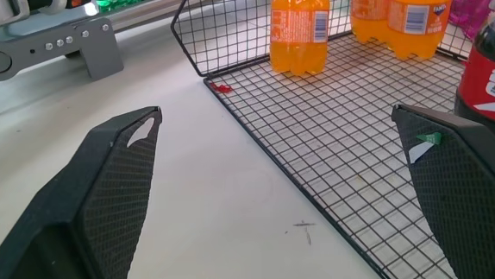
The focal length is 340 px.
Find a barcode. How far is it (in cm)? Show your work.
Location: (321, 20)
Endpoints: (320, 42), (321, 11)
Size in pixels = √((321 - 320)² + (42 - 11)²) = 31 px
True size ≈ 3.0 cm
Distance = focal length · true size / size in pixels = 340 · 3.0 / 31 = 32.9 cm
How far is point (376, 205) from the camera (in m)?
0.23
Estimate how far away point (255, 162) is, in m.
0.27
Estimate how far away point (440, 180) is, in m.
0.08
